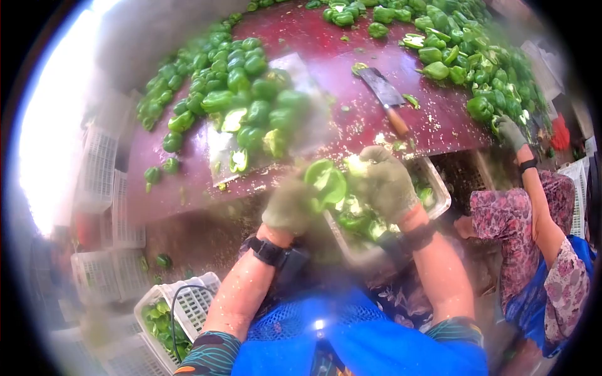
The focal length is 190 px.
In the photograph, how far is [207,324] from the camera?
9.13 inches

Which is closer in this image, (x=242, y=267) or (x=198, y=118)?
(x=242, y=267)

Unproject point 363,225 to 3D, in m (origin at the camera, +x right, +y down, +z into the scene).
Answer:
(0.149, 0.065, 0.493)

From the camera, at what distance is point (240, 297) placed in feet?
0.903

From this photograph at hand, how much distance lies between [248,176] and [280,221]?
0.294m

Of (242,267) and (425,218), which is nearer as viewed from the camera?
(425,218)

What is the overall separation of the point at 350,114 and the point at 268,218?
387mm

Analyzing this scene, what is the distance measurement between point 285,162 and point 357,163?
0.267 meters

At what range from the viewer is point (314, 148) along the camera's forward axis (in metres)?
0.508

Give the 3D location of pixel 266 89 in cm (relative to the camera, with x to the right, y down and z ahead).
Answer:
(-12.1, -33.1, 49.7)

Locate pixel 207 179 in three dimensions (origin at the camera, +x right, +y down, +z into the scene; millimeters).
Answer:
(-318, -69, 559)

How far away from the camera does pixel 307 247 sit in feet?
1.451

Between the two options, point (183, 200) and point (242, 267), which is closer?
point (242, 267)

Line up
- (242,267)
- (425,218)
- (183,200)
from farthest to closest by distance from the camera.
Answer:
(183,200) > (242,267) > (425,218)

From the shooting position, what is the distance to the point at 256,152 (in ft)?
1.740

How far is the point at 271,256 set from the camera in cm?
29.9

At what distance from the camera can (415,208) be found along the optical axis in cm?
26.6

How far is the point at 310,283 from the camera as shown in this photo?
0.423 meters

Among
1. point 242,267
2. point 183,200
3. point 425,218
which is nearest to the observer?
point 425,218

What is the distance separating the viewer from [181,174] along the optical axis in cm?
58.5

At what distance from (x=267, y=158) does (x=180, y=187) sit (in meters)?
0.349

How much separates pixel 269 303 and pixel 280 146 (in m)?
0.394

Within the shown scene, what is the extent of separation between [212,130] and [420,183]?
71.9cm
